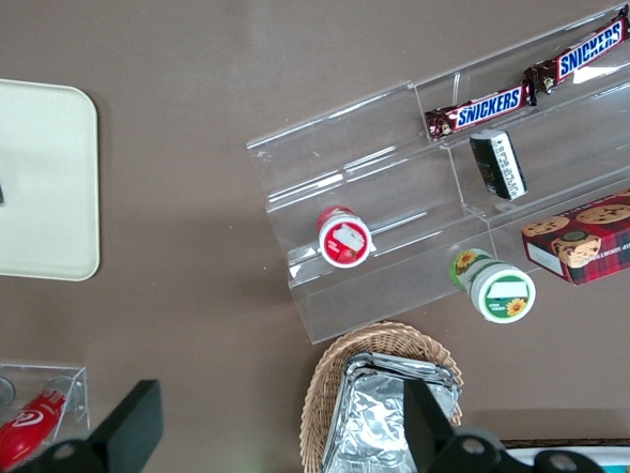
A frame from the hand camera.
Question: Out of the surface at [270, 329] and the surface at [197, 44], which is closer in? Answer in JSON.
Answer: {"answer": "surface at [197, 44]"}

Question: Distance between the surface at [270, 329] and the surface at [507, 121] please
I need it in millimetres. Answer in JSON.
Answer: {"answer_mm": 432}

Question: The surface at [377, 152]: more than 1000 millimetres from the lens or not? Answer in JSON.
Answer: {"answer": false}

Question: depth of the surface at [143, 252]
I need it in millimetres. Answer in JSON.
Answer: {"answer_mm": 597}

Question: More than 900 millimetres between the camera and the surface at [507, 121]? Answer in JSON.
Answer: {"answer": false}

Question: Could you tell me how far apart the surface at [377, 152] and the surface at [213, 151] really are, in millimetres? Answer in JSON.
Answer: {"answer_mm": 218}

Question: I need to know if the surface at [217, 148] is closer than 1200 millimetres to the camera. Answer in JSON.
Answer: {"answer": true}

